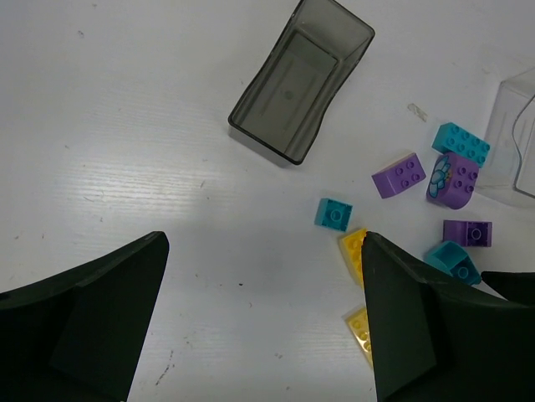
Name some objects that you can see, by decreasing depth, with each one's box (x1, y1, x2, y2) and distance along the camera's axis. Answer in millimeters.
- clear plastic container: [476, 69, 535, 208], 431 mm
- purple toy block: [443, 220, 492, 247], 394 mm
- teal toy block: [432, 122, 491, 168], 393 mm
- purple toy block: [372, 153, 426, 198], 382 mm
- teal toy block: [424, 241, 482, 286], 379 mm
- purple toy block: [427, 152, 480, 209], 374 mm
- gray transparent plastic container: [229, 0, 374, 165], 371 mm
- teal toy block: [314, 198, 353, 232], 363 mm

